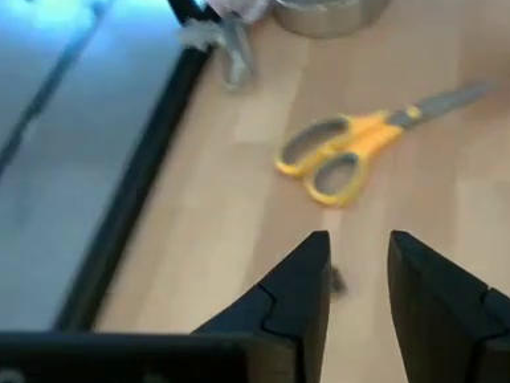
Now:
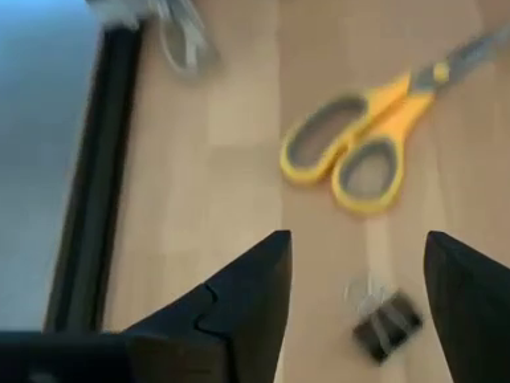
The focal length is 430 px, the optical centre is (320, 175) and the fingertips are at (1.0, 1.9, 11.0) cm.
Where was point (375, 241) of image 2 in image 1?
[329, 225]
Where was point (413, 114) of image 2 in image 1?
[381, 140]
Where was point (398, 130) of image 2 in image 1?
[365, 149]
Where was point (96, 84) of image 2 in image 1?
[166, 86]
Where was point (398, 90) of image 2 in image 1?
[374, 121]
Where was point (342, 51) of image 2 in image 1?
[345, 86]
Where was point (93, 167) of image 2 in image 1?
[149, 141]
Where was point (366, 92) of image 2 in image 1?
[349, 119]
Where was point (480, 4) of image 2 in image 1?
[460, 66]
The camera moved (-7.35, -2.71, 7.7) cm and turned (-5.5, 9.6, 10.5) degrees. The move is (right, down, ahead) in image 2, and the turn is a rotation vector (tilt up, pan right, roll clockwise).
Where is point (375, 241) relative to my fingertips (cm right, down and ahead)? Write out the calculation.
Same point in image 1: (329, 225)
Lens distortion: small
With the camera's turn undone = (329, 225) rotated by (5.5, -9.6, -10.5) degrees = (262, 188)
Shift in x = 262 - 375 = -113 px
Pixels from centre = 262 - 320 = -58 px
Depth = (focal length * move right - pixels from centre * move ahead) / shift = (430 * (-7.35) - (-58) * 7.7) / (-113) = (-3160.5 - (-446.6)) / (-113) = -2713.9 / (-113) = 24.0 cm
Right of the camera = (x - centre x) * depth / focal length = (375 - 320) * 24.0 / 430 = 3.1 cm
Down from the camera = (y - centre y) * depth / focal length = (241 - 175) * 24.0 / 430 = 3.7 cm
Offset = (right, down, depth) - fingertips = (3.1, 3.7, 24.0) - (1.0, 1.9, 11.0) = (2.1, 1.8, 13.0) cm
Between the fingers? no
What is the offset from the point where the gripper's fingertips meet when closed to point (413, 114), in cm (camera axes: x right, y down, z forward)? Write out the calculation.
Same point in image 1: (381, 140)
Lens distortion: small
With the camera's turn undone = (381, 140) rotated by (5.5, -9.6, -10.5) degrees = (298, 95)
Shift in x = 298 - 413 = -115 px
Pixels from centre = 298 - 320 = -22 px
Depth = (focal length * move right - pixels from centre * move ahead) / shift = (430 * (-7.35) - (-22) * 7.7) / (-115) = (-3160.5 - (-169.4)) / (-115) = -2991.1 / (-115) = 26.0 cm
Right of the camera = (x - centre x) * depth / focal length = (413 - 320) * 26.0 / 430 = 5.6 cm
Down from the camera = (y - centre y) * depth / focal length = (114 - 175) * 26.0 / 430 = -3.7 cm
Offset = (right, down, depth) - fingertips = (5.6, -3.7, 26.0) - (1.0, 1.9, 11.0) = (4.6, -5.6, 15.0) cm
Between the fingers? no
